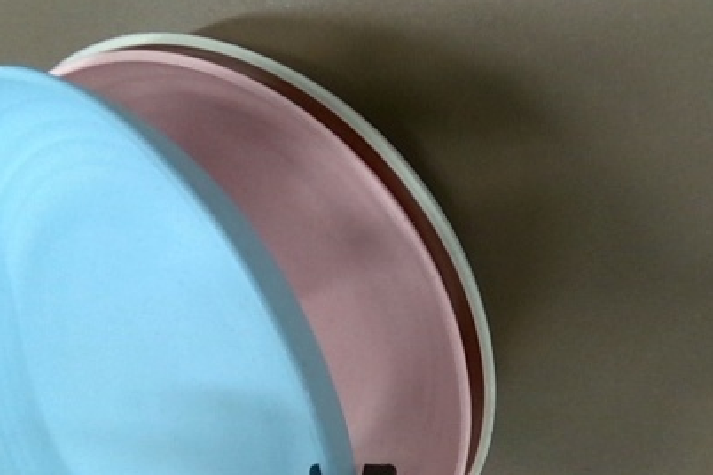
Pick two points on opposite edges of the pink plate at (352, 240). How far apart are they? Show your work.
Actual span ~ 14.9 cm
Edge pixels: (172, 49), (482, 457)
Apparent span = sqrt((482 - 172)**2 + (457 - 49)**2) = 512 px
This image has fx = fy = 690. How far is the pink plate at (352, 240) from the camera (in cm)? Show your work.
Distance = focal length * actual span / apparent span = 690 * 14.9 / 512 = 20.1 cm
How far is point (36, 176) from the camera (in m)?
0.19
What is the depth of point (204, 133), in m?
0.20
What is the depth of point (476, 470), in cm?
20.4
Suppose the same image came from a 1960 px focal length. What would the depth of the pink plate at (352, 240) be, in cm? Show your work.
Distance = focal length * actual span / apparent span = 1960 * 14.9 / 512 = 57.0 cm
